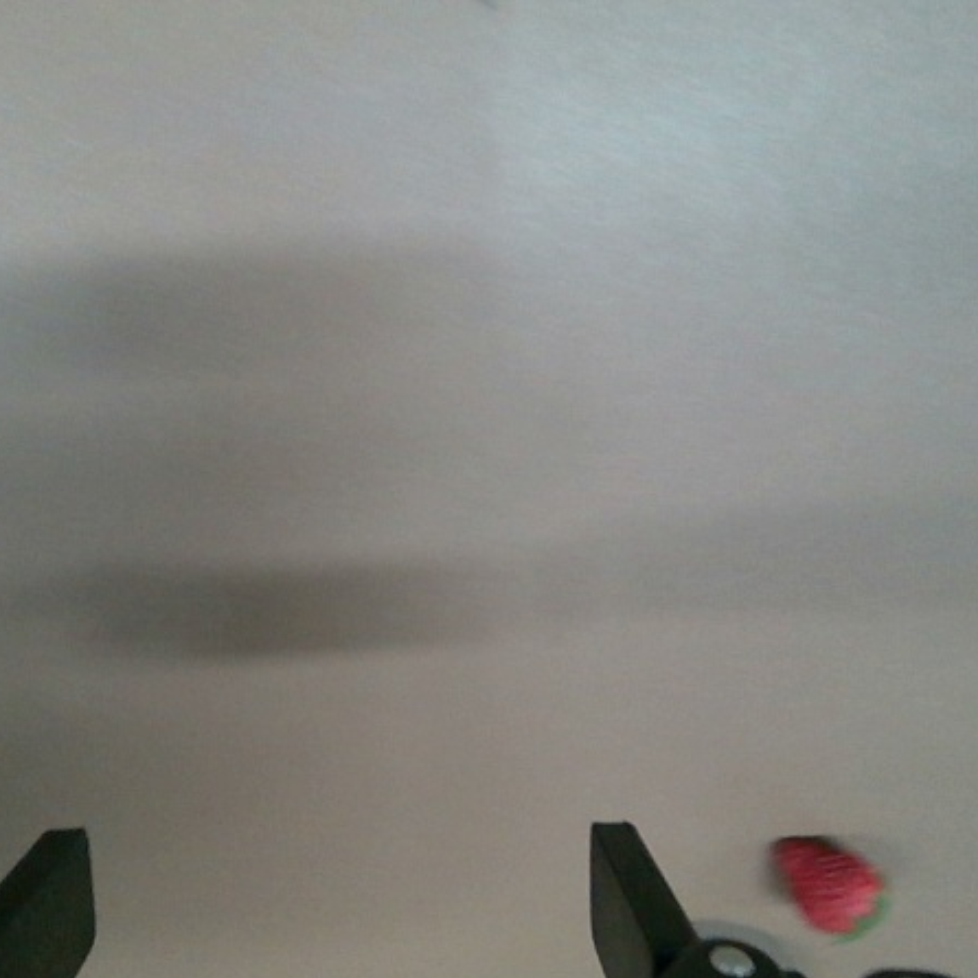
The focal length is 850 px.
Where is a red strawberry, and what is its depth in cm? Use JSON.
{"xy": [838, 889], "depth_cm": 30.3}
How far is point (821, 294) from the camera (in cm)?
24.9
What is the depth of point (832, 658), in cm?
29.3
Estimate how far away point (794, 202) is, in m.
0.24
